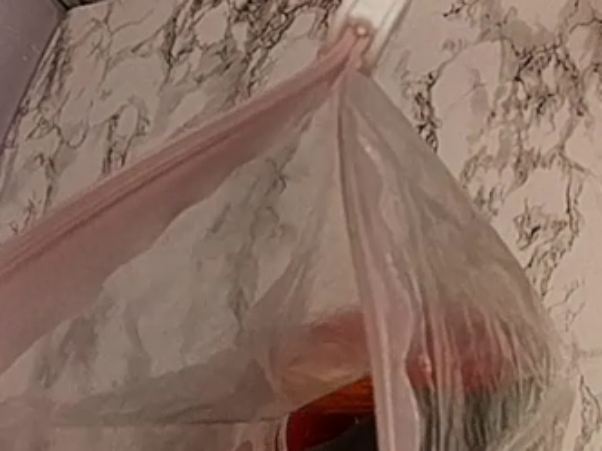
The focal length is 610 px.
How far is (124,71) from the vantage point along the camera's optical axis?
613mm

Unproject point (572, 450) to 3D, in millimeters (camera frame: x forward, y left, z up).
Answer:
(307, -152, -128)

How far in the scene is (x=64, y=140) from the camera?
609 millimetres

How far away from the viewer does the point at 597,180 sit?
1.197 ft

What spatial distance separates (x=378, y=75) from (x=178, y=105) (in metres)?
0.190

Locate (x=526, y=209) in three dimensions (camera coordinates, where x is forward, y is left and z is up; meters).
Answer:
(0.378, -0.146, 0.012)

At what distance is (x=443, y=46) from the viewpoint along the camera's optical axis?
0.460m

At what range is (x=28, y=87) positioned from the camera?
27.11 inches

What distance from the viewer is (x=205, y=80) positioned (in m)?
0.552

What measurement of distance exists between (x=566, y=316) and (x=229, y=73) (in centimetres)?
35.8

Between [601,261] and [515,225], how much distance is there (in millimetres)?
61

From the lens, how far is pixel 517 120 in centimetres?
40.7

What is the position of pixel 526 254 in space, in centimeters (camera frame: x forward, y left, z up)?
(36.6, -14.1, -1.8)

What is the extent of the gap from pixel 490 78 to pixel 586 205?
126mm

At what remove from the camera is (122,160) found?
55.5cm

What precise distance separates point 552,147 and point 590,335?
13.3 cm

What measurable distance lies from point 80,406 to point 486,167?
35.1 cm

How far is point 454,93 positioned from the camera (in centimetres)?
43.7
